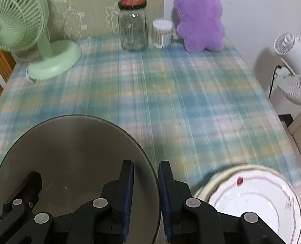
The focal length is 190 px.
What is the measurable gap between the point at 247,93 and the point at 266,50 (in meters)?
0.431

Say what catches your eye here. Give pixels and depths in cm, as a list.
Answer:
- table (176, 99): 39.1 cm
- plates (257, 203): 24.0 cm

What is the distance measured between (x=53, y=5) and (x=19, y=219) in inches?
22.28

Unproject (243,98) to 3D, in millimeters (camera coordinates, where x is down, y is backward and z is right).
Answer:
(-52, -394, 213)

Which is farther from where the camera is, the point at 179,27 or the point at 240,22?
the point at 240,22

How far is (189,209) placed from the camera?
7.5cm

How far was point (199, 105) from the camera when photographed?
38.1 cm

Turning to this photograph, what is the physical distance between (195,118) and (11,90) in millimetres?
478

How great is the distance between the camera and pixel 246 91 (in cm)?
40.8

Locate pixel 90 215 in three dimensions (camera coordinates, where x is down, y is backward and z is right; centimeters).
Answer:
(4.0, -7.0, -2.5)

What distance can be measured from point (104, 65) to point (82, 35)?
18.1cm

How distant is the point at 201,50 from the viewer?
1.586ft

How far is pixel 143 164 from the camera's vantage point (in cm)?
11.7

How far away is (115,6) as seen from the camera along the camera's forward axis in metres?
0.472

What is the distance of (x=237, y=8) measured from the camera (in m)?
0.500

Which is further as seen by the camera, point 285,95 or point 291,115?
point 291,115

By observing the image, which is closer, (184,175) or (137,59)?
(184,175)

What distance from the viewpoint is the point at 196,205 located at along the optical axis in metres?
0.078
